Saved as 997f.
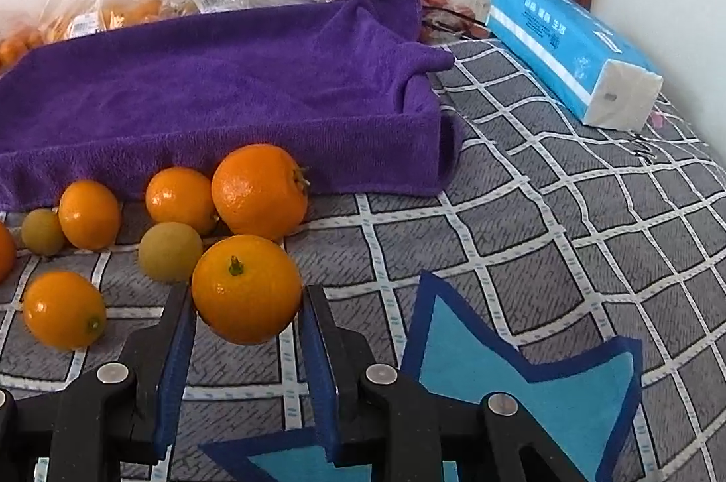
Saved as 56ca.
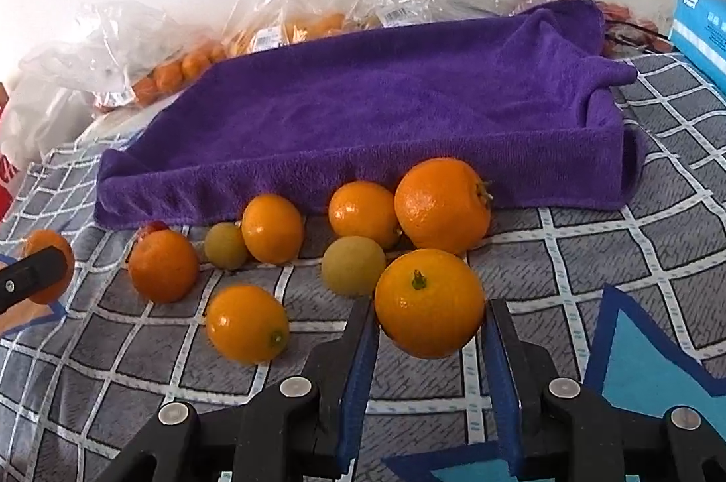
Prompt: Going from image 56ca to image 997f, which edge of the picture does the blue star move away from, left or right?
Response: Right

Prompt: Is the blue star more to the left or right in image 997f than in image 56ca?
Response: Left

